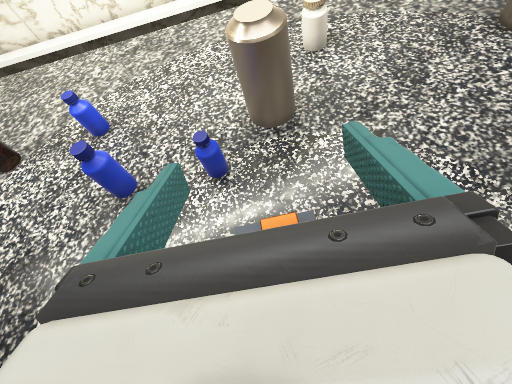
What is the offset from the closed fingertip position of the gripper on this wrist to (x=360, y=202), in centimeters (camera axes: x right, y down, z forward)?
(15.2, 3.8, 21.5)

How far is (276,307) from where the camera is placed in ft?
0.175

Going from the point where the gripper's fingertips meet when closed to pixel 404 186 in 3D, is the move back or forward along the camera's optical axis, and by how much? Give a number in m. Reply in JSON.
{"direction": "back", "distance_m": 0.087}

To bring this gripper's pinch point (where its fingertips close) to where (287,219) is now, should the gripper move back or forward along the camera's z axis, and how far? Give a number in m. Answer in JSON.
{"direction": "forward", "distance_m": 0.179}

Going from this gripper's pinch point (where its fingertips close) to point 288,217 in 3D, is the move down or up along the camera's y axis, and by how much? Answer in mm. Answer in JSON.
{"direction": "down", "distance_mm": 57}

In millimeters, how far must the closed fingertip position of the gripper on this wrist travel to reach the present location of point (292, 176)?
267

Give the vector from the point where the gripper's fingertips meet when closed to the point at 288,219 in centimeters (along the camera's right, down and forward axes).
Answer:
(4.0, 5.9, 17.8)

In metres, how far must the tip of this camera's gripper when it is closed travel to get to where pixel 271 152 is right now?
0.300

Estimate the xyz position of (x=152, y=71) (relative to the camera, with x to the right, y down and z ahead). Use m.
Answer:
(-0.264, -0.307, 0.685)

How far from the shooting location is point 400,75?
1.675ft

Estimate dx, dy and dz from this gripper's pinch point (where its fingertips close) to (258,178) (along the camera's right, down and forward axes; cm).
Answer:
(0.1, -0.1, 27.2)

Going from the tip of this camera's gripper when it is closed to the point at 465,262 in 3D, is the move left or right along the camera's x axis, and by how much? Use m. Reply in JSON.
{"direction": "right", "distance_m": 0.037}

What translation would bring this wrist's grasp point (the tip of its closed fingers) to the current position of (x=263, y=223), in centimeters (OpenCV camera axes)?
(0.7, 6.5, 18.3)

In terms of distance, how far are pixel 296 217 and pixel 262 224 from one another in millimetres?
47

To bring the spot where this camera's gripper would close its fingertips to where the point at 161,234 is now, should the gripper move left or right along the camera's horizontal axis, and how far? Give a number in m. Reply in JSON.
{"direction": "left", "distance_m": 0.054}

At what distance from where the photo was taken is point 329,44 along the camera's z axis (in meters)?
0.599

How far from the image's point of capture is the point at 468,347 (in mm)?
40

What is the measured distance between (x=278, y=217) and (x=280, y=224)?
0.035 feet

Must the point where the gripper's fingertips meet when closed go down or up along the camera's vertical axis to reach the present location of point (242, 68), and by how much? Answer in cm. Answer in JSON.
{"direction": "up", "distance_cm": 16.7}
